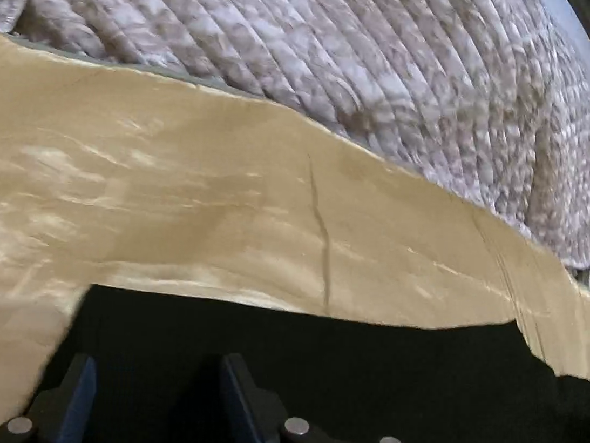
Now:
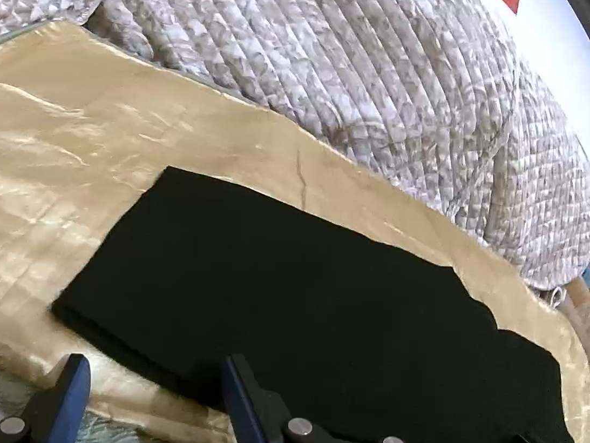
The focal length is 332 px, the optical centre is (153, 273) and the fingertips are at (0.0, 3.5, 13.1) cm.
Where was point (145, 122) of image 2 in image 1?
[74, 172]
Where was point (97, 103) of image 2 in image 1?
[3, 158]
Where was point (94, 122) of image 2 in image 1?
out of view
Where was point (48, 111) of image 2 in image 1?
out of view
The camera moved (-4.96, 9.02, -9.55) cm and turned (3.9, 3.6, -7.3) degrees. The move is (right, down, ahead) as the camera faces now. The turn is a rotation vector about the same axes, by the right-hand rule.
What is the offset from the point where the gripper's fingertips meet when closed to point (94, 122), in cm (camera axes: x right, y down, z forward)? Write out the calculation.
In image 1: out of view, so can't triangulate
Depth by eye ≈ 27.0 cm
Right of the camera ≈ -5.2 cm
Down from the camera ≈ -13.4 cm
From the fingertips = (right, down, depth) − fingertips = (-5.2, -13.4, 27.0) − (0.0, 3.5, 13.1) = (-5.2, -16.9, 13.9) cm
Is that point where the fingertips would close? no
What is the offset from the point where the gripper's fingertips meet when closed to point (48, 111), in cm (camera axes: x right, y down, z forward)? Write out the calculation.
In image 1: out of view, so can't triangulate
Depth by eye ≈ 26.0 cm
Right of the camera ≈ -9.3 cm
Down from the camera ≈ -14.5 cm
From the fingertips = (right, down, depth) − fingertips = (-9.3, -14.5, 26.0) − (0.0, 3.5, 13.1) = (-9.3, -18.0, 12.9) cm
Is that point where the fingertips would close? no
